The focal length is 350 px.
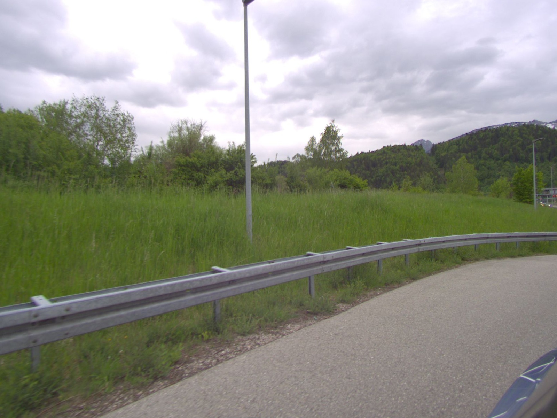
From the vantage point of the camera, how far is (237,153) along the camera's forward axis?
16.7 meters

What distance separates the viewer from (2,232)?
5064 mm

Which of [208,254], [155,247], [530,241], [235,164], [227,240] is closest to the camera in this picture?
[155,247]

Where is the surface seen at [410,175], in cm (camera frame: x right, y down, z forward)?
(1752, -436, 4751)

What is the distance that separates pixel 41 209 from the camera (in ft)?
20.0

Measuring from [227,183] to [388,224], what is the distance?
7727 mm

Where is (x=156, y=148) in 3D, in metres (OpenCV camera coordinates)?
(-6.50, -3.09, 17.91)

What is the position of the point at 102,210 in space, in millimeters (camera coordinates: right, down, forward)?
(-3762, 36, 7140)

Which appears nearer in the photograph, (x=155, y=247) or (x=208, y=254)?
(x=155, y=247)

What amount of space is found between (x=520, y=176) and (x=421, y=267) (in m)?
55.7

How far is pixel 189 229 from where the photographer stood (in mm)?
7056

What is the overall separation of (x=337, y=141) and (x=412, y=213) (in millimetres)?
35522

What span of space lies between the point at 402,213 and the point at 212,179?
827 centimetres

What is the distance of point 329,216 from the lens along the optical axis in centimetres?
1147

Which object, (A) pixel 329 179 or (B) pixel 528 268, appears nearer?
(B) pixel 528 268

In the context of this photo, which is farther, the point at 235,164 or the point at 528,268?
the point at 235,164

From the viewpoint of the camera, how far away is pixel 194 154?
15.9 meters

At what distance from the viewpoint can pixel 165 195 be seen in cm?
928

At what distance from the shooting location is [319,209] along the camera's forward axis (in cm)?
1110

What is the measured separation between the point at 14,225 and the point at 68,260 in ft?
4.14

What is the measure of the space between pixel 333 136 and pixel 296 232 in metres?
40.7

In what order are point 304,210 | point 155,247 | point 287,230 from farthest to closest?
point 304,210 → point 287,230 → point 155,247

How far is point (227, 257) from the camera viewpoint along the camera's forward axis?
688cm
